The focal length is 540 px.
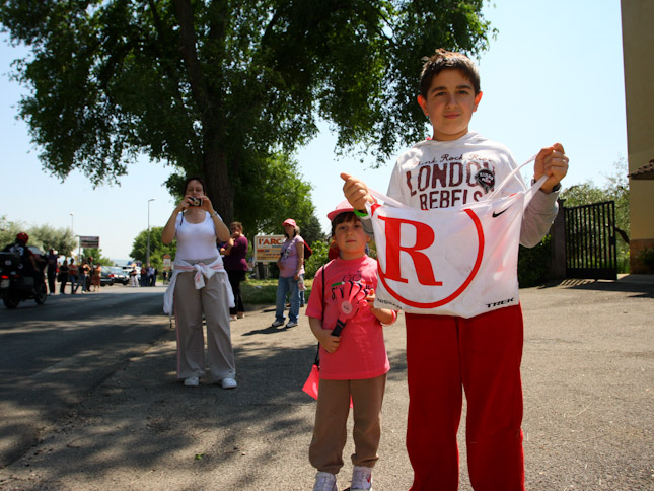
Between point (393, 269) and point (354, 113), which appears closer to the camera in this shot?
point (393, 269)

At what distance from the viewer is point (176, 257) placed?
540 centimetres

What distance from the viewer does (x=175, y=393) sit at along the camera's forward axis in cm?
493

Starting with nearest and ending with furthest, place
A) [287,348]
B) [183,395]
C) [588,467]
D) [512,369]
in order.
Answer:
1. [512,369]
2. [588,467]
3. [183,395]
4. [287,348]

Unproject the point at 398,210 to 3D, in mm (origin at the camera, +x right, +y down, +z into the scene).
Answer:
(292, -143, 2219)

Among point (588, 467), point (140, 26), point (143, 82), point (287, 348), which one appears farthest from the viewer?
point (140, 26)

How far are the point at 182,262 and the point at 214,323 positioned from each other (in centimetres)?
68

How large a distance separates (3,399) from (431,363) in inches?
170

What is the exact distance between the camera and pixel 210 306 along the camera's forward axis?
5352mm

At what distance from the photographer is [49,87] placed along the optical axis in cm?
1645

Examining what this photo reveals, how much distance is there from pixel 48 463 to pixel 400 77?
1440 cm

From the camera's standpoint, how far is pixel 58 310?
13.9 m

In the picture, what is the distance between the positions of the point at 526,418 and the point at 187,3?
1419cm

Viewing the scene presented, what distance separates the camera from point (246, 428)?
12.5 feet

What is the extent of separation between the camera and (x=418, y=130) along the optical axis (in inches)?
651

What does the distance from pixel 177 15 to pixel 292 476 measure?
47.4 ft

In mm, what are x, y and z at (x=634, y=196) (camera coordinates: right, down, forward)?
(10917, -1750, 19596)

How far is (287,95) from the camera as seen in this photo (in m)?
16.5

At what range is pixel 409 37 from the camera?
579 inches

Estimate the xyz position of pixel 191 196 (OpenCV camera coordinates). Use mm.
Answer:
(-1327, -480, 5264)

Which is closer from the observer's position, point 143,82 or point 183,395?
point 183,395

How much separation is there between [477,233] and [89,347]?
7.11 metres

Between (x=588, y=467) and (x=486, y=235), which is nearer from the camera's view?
(x=486, y=235)
